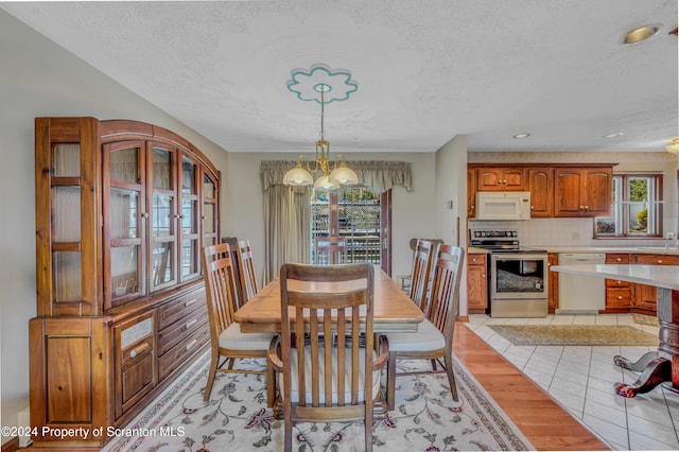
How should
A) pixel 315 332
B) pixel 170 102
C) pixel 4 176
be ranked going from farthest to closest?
1. pixel 170 102
2. pixel 4 176
3. pixel 315 332

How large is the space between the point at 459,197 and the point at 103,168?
11.7 ft

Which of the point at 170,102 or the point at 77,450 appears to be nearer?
the point at 77,450

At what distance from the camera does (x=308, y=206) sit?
15.0 ft

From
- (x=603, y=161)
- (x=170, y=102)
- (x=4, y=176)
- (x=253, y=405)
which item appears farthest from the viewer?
(x=603, y=161)

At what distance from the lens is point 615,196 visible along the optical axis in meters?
4.73

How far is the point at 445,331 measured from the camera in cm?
205

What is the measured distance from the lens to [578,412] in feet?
6.54

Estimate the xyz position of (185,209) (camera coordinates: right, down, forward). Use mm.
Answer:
(-1489, -159, 2861)

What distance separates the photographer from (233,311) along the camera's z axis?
2398 millimetres

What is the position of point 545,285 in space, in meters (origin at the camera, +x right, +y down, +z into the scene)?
(2.80, 0.81, 4.02)

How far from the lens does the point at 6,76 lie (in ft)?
5.11

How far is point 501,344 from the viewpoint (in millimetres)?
3137

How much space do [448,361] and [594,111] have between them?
289 centimetres

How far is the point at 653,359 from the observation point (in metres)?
2.35

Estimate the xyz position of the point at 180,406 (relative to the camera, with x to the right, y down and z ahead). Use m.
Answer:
(-1.08, 1.24, 2.03)

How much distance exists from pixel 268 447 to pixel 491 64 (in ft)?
9.06

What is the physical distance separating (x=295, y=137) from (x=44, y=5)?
2.47m

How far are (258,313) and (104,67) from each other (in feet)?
6.65

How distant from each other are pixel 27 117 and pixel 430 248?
2.77 meters

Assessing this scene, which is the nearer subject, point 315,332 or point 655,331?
point 315,332

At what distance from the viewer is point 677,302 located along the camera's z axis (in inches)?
84.7

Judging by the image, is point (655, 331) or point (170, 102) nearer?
point (170, 102)
